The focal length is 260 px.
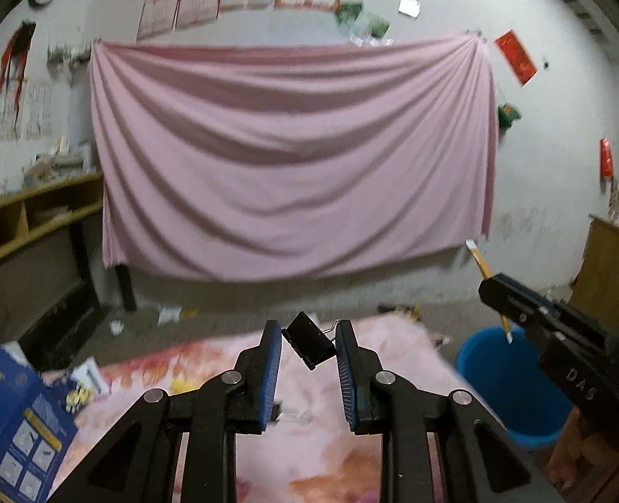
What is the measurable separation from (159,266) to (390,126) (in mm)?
1097

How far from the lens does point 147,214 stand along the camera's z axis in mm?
849

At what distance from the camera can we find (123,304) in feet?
3.516

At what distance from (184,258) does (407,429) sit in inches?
39.99

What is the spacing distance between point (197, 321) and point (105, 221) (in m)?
0.610

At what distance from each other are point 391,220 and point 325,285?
1.387 ft

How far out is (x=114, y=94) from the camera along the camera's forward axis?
0.684 meters

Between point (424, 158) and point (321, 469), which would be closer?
point (321, 469)

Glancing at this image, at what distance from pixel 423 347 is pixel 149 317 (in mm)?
1203

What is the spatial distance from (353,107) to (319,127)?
0.543 ft

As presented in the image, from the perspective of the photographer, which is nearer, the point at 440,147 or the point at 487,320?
the point at 440,147

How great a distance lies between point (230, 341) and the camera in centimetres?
28.2

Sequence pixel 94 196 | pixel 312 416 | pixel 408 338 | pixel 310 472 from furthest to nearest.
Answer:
pixel 94 196
pixel 408 338
pixel 312 416
pixel 310 472

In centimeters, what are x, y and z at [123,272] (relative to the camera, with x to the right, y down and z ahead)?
(-89.2, 9.0, 101.3)

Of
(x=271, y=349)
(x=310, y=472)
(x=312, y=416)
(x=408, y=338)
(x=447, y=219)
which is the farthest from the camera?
(x=447, y=219)

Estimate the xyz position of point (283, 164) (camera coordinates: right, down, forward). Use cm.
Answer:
(-9.6, -33.3, 94.9)

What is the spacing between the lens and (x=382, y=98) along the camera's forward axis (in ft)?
2.915

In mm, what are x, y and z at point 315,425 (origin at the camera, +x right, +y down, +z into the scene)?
(6, 151, 189)

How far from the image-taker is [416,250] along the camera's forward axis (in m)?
1.083

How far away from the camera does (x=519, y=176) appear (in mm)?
1083

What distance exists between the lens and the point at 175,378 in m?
0.216

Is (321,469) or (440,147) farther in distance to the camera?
(440,147)

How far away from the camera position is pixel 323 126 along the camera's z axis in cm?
90.3
